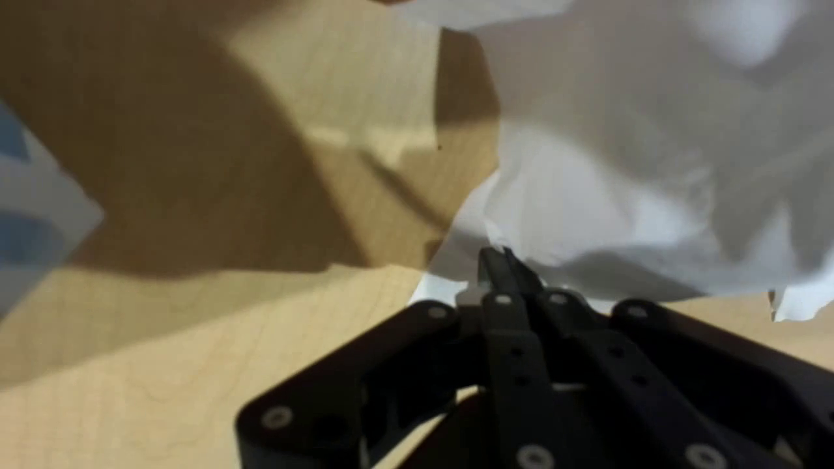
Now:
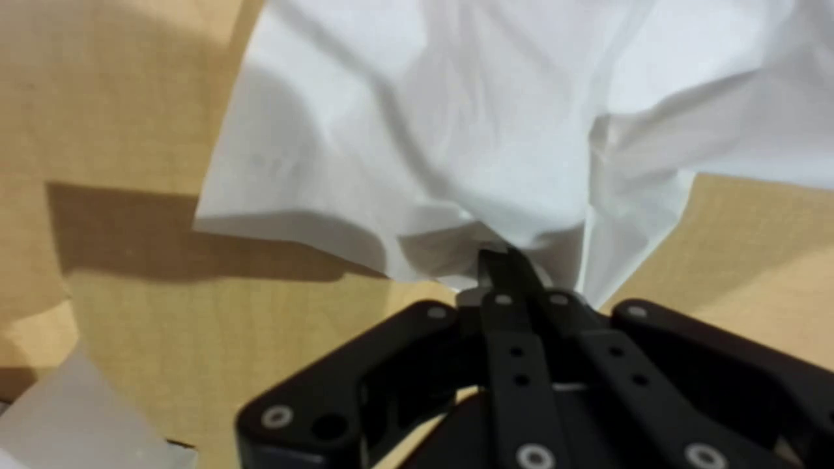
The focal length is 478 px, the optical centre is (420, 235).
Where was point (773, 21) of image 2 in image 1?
out of view
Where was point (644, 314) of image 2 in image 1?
on the gripper
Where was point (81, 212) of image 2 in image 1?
out of view
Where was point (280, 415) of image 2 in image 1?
on the gripper
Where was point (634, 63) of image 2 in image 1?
out of view
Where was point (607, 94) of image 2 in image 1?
out of view
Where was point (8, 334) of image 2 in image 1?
out of view
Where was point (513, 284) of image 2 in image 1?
on the gripper
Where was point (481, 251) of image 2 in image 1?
moved
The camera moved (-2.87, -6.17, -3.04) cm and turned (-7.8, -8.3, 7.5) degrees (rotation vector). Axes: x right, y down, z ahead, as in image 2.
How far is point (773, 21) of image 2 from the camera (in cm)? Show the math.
In image 1: out of view, so can't triangulate
Estimated depth: about 13.0 cm
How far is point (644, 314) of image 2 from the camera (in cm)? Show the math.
In image 1: it moves with the camera, so can't triangulate
Estimated depth: about 11.8 cm
